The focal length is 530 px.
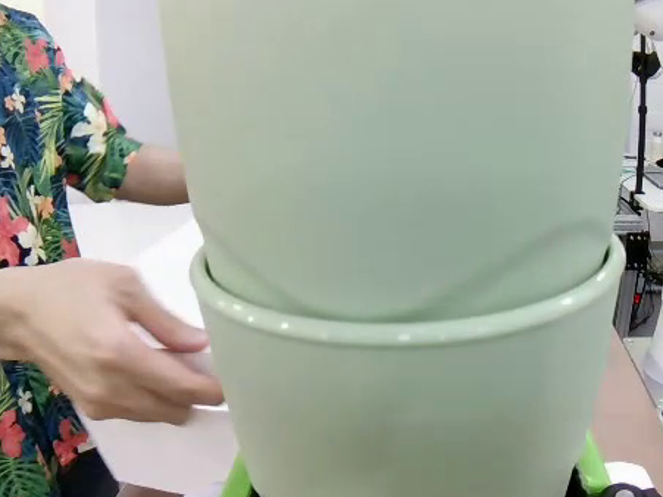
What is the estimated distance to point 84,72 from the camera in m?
1.727

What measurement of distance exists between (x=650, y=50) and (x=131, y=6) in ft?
6.721

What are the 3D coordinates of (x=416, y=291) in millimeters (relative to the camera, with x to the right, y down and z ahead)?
(11, 5, 66)

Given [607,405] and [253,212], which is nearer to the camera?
[253,212]

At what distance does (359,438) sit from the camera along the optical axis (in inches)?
2.88

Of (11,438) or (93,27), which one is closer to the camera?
(11,438)

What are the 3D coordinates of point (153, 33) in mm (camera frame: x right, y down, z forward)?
(-757, -901, 2039)

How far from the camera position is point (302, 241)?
68 millimetres

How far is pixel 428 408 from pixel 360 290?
1.9cm

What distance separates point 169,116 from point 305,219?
7.683 feet

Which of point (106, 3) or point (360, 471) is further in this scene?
point (106, 3)

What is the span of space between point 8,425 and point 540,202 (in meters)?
0.625

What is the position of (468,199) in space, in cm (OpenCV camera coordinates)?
(1.6, -0.6, 6.2)

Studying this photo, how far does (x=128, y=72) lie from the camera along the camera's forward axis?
189.7 cm

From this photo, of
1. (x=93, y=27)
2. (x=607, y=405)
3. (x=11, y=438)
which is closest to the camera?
(x=11, y=438)

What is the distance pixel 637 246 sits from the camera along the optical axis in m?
1.840

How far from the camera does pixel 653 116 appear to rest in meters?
3.096

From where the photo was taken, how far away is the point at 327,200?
0.064 metres

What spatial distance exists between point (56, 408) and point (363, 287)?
2.143 feet

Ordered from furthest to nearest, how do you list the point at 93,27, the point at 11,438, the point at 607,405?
1. the point at 93,27
2. the point at 607,405
3. the point at 11,438

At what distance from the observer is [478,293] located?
0.217 feet

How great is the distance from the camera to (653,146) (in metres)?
2.567

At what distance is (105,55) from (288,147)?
198.7 centimetres
